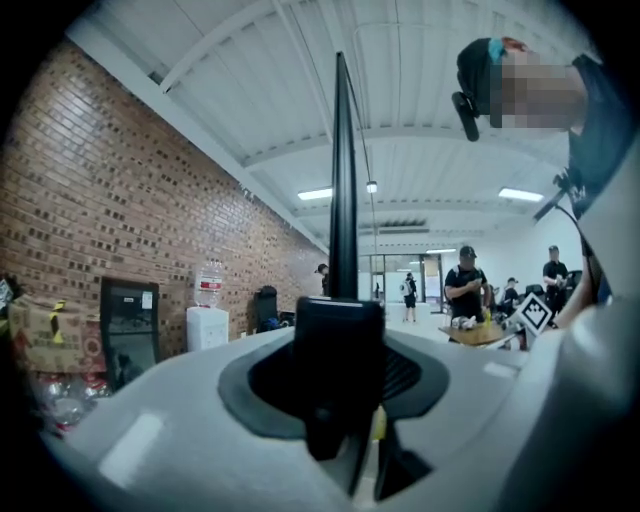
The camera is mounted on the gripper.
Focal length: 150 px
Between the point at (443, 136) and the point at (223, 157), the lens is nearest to the point at (443, 136).
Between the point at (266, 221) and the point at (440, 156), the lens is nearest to the point at (440, 156).
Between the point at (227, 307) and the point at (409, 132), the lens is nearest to the point at (409, 132).
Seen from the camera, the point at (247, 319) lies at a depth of 1.73 metres.
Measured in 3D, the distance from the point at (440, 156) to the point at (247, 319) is 3.15 metres.
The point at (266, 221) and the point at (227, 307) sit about 1.28 metres from each other.
